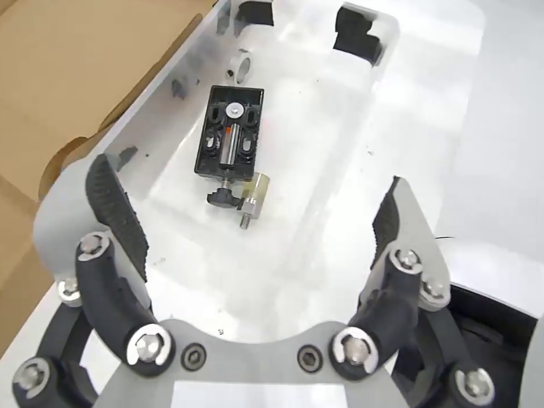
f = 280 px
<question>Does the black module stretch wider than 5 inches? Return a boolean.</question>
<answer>false</answer>
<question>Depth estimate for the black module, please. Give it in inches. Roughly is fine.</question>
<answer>It's 11 inches away.</answer>
